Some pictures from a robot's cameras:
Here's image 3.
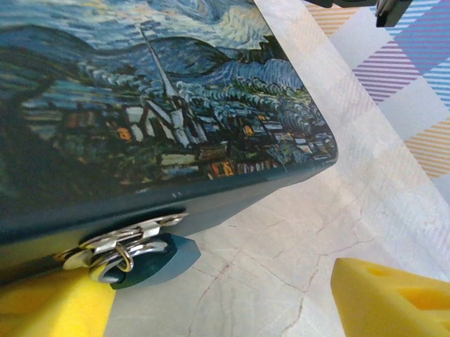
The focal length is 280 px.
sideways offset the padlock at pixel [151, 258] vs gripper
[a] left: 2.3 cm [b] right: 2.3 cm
a
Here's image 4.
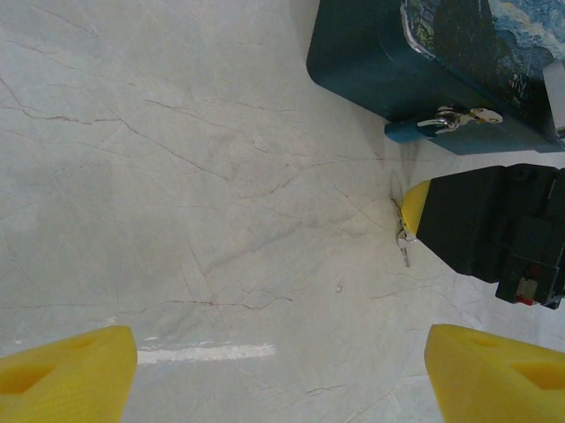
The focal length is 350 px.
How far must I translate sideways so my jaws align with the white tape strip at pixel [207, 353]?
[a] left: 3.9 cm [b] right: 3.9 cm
a
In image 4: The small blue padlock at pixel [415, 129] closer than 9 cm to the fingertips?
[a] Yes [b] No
b
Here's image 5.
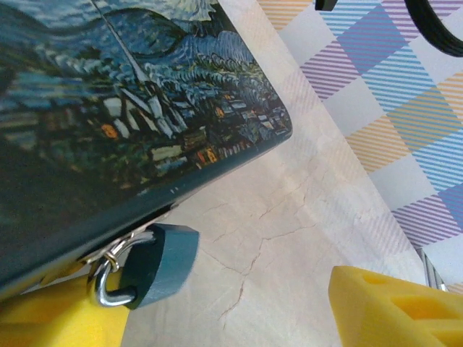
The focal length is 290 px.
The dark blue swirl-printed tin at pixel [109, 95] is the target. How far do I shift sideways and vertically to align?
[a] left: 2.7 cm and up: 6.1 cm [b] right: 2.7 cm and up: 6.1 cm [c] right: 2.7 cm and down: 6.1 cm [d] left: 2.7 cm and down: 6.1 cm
a
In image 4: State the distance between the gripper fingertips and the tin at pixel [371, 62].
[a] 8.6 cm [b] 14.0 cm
b
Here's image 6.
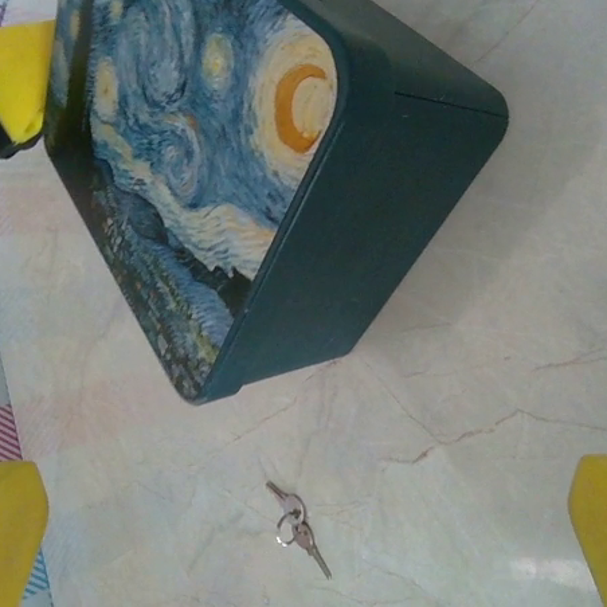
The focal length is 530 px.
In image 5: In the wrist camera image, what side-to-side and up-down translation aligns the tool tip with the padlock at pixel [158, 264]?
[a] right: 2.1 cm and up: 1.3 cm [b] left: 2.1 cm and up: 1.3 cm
b
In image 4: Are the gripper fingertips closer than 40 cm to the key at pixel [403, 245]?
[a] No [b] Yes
b
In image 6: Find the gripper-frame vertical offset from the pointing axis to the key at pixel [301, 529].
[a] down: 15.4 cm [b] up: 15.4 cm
a
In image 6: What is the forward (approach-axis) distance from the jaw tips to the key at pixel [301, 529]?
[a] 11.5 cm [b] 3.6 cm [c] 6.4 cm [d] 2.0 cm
a
